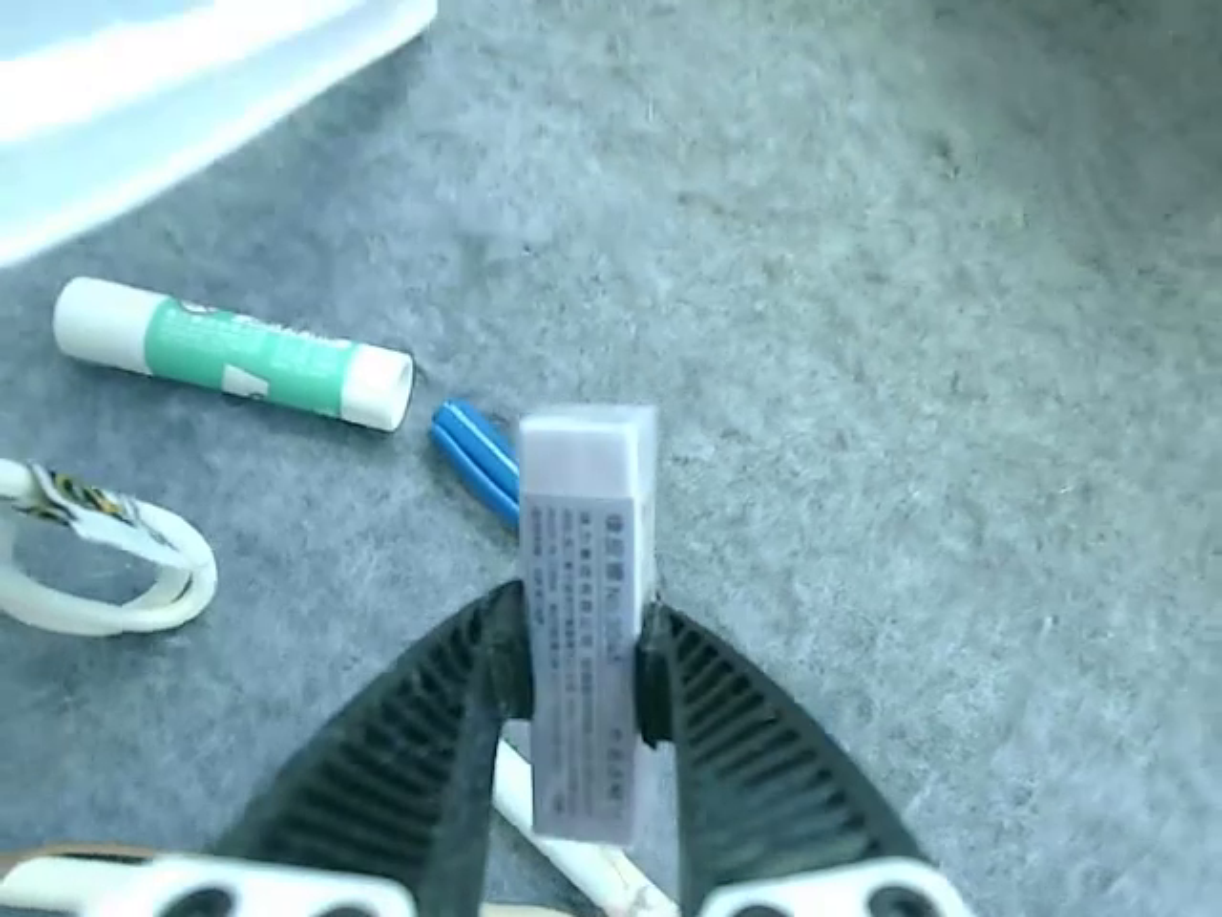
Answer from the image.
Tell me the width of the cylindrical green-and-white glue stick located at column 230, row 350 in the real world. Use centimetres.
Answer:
1.9 centimetres wide.
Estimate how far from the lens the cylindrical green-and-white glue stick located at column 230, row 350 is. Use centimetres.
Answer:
The camera is 20.2 centimetres from the cylindrical green-and-white glue stick located at column 230, row 350.
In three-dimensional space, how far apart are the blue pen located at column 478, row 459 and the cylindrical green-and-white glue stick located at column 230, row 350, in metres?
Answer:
They're about 0.062 metres apart.
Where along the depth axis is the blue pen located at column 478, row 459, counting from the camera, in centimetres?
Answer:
The depth is 21.3 centimetres.
